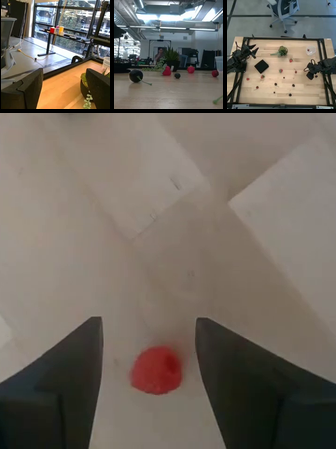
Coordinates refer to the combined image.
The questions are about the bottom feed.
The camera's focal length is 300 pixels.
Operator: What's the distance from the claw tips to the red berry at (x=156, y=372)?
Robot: approx. 1.4 inches
